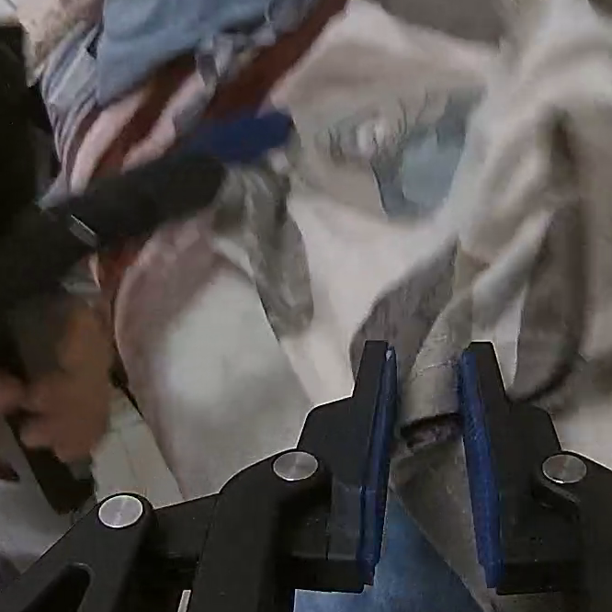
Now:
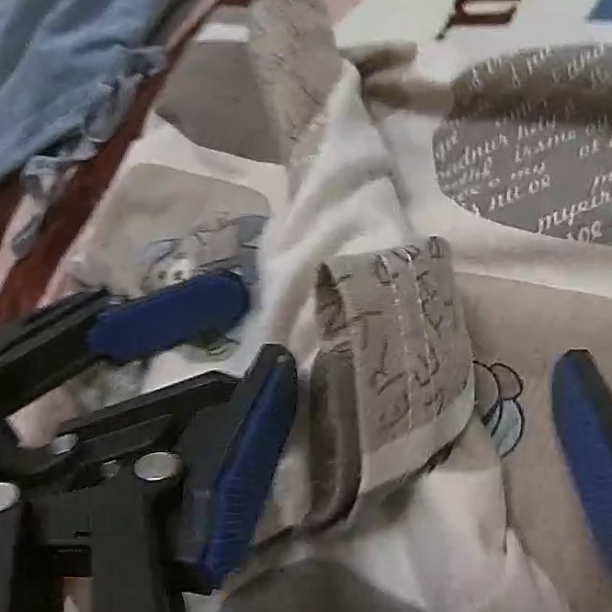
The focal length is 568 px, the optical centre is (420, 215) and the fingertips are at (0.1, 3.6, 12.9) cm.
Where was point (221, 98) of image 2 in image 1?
out of view
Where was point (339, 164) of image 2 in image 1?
[566, 37]
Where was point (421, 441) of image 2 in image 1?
out of view
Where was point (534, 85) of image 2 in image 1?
out of view
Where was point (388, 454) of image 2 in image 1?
out of view
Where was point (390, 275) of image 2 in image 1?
out of view
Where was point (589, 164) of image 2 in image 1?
out of view
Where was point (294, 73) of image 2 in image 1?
out of view
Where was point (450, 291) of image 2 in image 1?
out of view
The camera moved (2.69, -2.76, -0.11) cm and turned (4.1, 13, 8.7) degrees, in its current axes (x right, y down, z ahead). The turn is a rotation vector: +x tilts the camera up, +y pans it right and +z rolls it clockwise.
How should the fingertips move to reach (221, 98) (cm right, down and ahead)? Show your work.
Match in image 1: out of view, so can't triangulate
Depth by eye ~ 23.1 cm
Right of the camera ~ -8.6 cm
Down from the camera ~ -5.0 cm
From the fingertips = (right, down, depth) - fingertips = (-8.6, -5.0, 23.1) - (0.1, 3.6, 12.9) = (-8.7, -8.6, 10.2) cm
Would the fingertips close on that exact spot? no
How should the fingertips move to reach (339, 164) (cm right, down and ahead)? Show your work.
Match in image 1: (566, 37)
Lens distortion: too large to triangulate
Depth by eye ~ 16.5 cm
Right of the camera = (x - centre x) * depth / focal length = (339 - 420) * 16.5 / 568 = -2.4 cm
Down from the camera = (y - centre y) * depth / focal length = (164 - 215) * 16.5 / 568 = -1.5 cm
From the fingertips = (right, down, depth) - fingertips = (-2.4, -1.5, 16.5) - (0.1, 3.6, 12.9) = (-2.5, -5.1, 3.6) cm
Would the fingertips close on that exact spot? no
